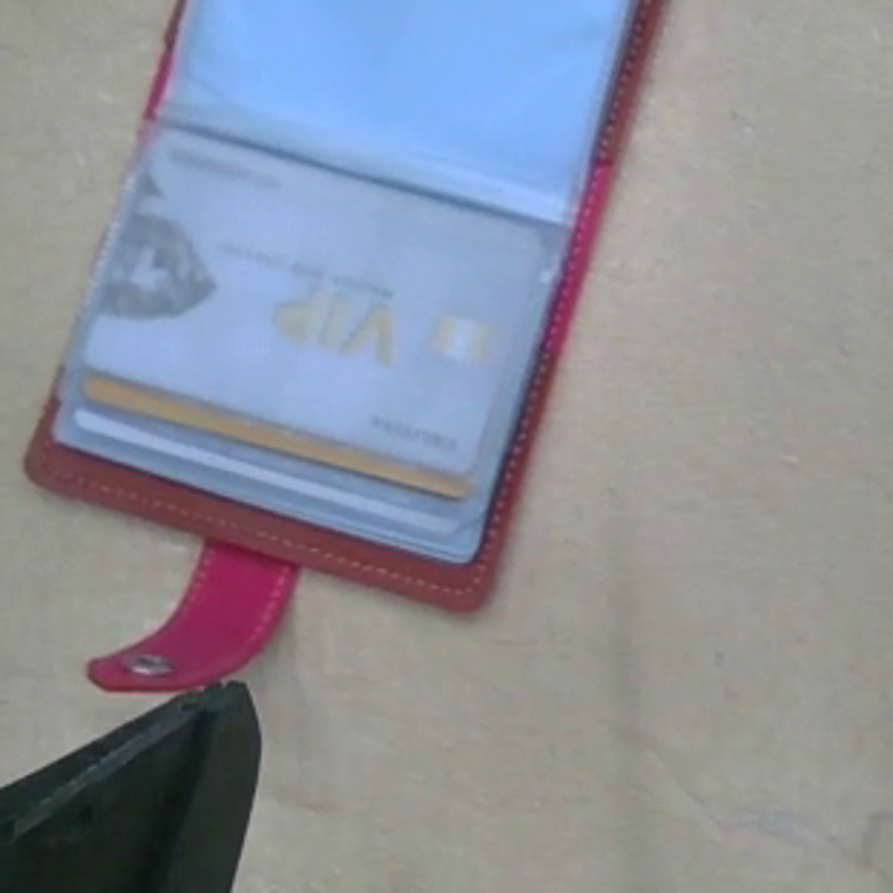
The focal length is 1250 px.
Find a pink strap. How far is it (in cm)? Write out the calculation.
Pixel: (211, 638)
Opposite edges: (139, 691), (271, 559)
Size in the image = √((271 − 139)² + (691 − 559)²) = 187 px
True size ≈ 3.9 cm
Distance from the camera = focal length × true size / size in the image = 1250 × 3.9 / 187 = 26.1 cm
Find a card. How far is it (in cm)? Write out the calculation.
Pixel: (320, 302)
Opposite edges: (108, 259), (524, 374)
Size in the image = √((524 − 108)² + (374 − 259)²) = 432 px
True size ≈ 9.1 cm
Distance from the camera = focal length × true size / size in the image = 1250 × 9.1 / 432 = 26.3 cm
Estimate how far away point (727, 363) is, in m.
0.271
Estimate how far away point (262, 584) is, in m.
0.264
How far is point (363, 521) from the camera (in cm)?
25.9
